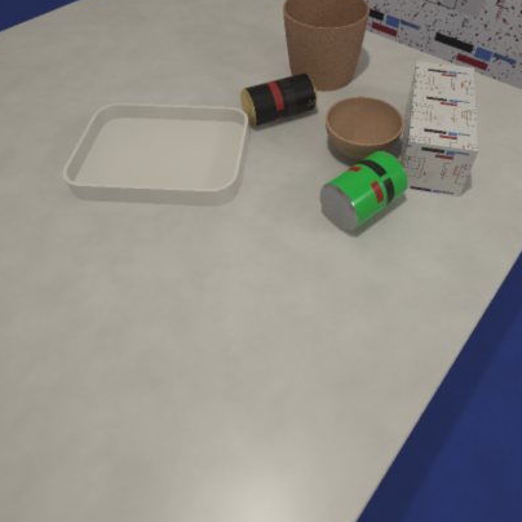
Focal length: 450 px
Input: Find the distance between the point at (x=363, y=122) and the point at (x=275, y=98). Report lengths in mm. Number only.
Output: 154
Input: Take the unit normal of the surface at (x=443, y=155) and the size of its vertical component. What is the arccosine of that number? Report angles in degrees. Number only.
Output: 90
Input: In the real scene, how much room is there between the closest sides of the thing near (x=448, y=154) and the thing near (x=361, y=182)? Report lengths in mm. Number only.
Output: 18
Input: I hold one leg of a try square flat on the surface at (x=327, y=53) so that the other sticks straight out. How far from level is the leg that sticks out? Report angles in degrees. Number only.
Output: 6
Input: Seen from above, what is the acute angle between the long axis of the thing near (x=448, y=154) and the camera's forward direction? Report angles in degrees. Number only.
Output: 20
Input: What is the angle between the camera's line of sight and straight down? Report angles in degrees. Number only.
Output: 35
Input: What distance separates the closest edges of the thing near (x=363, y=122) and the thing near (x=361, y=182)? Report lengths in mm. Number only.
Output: 9
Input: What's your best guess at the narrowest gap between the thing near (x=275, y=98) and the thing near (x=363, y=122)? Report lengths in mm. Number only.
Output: 54
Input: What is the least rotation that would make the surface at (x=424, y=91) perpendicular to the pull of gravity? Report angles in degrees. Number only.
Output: 0
